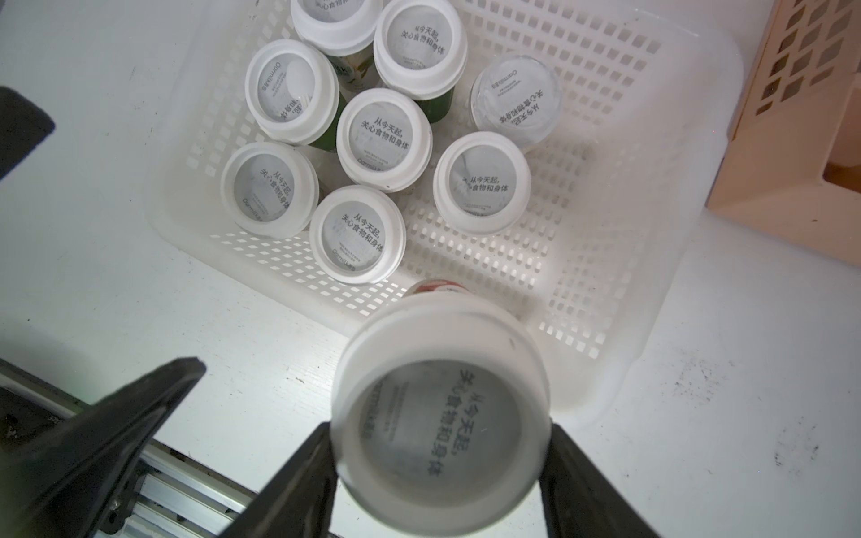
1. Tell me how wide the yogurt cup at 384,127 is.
roughly 70 mm
